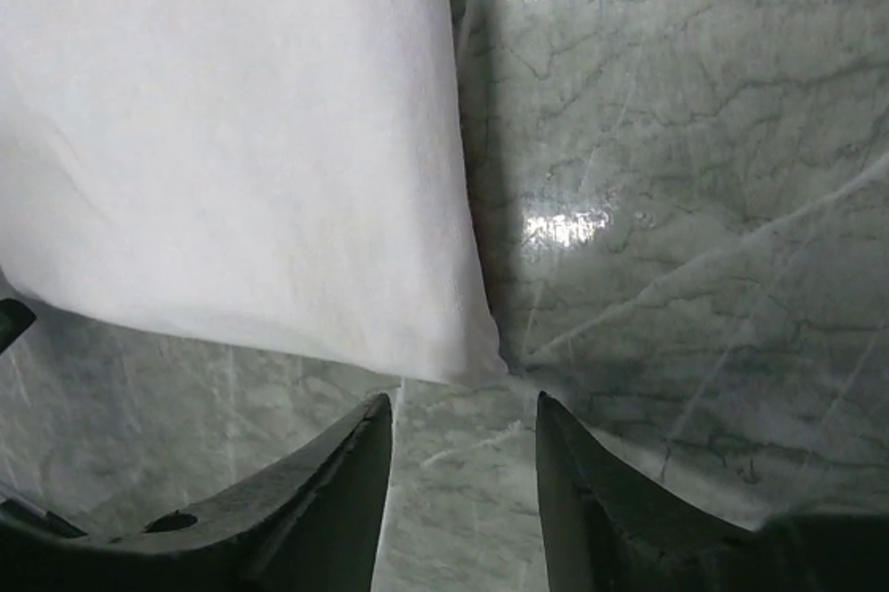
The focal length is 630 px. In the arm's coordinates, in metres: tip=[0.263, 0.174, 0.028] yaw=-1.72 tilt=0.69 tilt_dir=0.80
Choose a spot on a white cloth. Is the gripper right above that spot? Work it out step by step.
White cloth: pixel (214, 154)
Where the gripper would land: (492, 385)
Error right in the image ≈ -0.074 m
Error up in the image ≈ 0.053 m
Image right, in the arm's axes = (cos(yaw), sin(yaw)) = (cos(-1.72), sin(-1.72)) = (-0.149, -0.989)
Image up, in the arm's axes = (-sin(yaw), cos(yaw)) = (0.989, -0.149)
Move = error right × image right + error up × image up = -0.074 × (-0.149, -0.989) + 0.053 × (0.989, -0.149) = (0.063, 0.065) m
Target = tip + move = (0.263, 0.174) + (0.063, 0.065) = (0.326, 0.239) m
Length of the move = √(0.063² + 0.065²) = 0.091 m
Lined up (within 0.02 m)? 0.091 ≥ 0.02, so no
